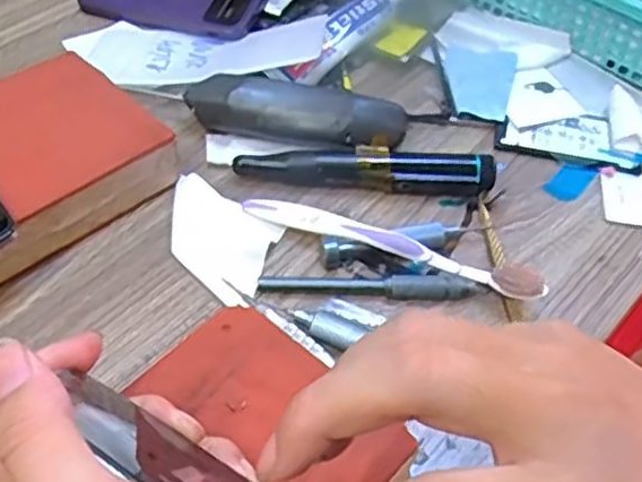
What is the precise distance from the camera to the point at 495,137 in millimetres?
512

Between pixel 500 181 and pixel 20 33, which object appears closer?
pixel 500 181

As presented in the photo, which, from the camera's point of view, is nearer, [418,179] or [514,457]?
[514,457]

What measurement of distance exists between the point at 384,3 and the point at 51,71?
0.801ft

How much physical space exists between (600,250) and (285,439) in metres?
0.307

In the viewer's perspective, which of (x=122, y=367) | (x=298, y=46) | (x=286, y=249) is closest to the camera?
(x=122, y=367)

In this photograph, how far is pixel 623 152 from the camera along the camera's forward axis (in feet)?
1.627

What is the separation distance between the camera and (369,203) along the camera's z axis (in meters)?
0.475

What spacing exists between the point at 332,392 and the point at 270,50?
0.374 meters

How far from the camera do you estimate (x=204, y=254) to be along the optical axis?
442 millimetres

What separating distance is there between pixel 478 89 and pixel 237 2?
0.660 ft

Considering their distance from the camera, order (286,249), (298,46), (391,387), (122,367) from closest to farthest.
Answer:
(391,387) → (122,367) → (286,249) → (298,46)

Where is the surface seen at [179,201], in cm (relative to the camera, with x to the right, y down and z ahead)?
(-8.7, -2.4, 46.5)

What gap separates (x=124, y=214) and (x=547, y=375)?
0.307 metres

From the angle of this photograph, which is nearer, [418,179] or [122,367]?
[122,367]

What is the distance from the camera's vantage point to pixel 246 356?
1.154ft

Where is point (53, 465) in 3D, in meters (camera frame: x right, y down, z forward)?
(-0.074, 0.062, 0.210)

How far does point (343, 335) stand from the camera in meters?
0.396

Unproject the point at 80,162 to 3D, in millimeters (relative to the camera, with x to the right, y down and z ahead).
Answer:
(-136, -45, 431)

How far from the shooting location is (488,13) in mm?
601

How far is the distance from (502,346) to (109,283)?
10.53 inches

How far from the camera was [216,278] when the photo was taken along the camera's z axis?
1.414 ft

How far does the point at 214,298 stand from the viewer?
42.3 centimetres
